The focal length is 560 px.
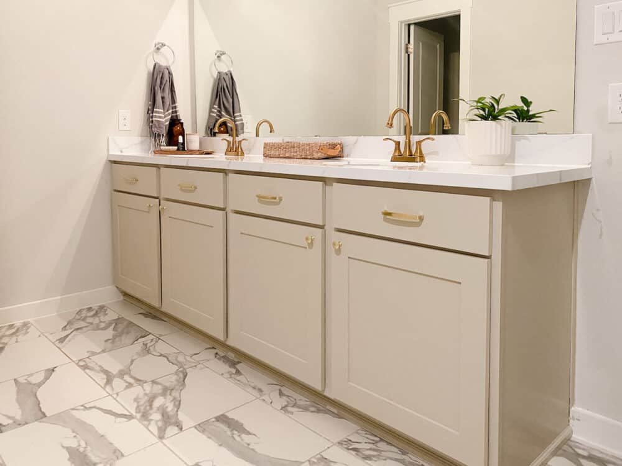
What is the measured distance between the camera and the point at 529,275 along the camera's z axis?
1.51m

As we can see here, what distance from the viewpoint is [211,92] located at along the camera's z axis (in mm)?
3217

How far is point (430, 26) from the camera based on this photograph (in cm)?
204

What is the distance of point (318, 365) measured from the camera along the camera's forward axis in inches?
74.7

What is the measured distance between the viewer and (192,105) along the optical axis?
3365 millimetres

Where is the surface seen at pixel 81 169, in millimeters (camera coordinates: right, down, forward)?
(-1259, -346, 3057)

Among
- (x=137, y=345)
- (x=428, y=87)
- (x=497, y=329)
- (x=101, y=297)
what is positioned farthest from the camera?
(x=101, y=297)

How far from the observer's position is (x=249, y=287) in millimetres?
2193

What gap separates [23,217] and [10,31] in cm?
92

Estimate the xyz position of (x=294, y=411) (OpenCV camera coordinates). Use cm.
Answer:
(-6, 63, 197)

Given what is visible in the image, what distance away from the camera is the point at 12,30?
108 inches

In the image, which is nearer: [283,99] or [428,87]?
[428,87]

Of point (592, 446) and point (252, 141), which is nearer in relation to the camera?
point (592, 446)

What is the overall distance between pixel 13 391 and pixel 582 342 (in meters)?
2.04

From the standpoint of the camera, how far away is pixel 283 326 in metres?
2.04

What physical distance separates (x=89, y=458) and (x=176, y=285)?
1082 mm

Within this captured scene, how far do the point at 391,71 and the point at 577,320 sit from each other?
45.3 inches

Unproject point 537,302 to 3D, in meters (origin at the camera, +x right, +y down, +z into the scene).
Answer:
(0.63, 0.19, 1.56)

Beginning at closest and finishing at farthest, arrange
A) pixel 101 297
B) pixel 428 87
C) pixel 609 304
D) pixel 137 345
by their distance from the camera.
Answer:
1. pixel 609 304
2. pixel 428 87
3. pixel 137 345
4. pixel 101 297

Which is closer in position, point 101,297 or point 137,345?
point 137,345

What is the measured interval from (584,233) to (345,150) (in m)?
1.08

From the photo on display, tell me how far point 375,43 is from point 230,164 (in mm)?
768

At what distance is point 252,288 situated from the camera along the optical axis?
7.13ft
